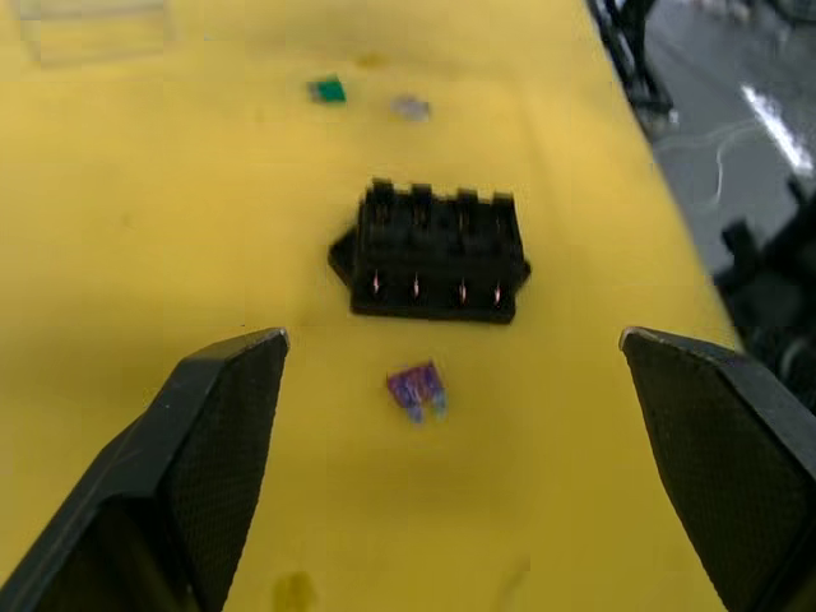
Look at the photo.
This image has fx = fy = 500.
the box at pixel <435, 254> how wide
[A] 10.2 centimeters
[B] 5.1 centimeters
B
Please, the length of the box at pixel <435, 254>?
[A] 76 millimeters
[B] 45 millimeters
A
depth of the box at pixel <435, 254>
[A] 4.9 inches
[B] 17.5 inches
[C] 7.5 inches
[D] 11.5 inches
C
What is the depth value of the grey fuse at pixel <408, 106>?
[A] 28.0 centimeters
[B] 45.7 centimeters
A
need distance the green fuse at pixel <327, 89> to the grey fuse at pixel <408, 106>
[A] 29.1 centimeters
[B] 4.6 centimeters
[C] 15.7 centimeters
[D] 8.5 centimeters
B
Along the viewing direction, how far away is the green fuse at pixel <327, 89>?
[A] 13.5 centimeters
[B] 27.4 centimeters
B
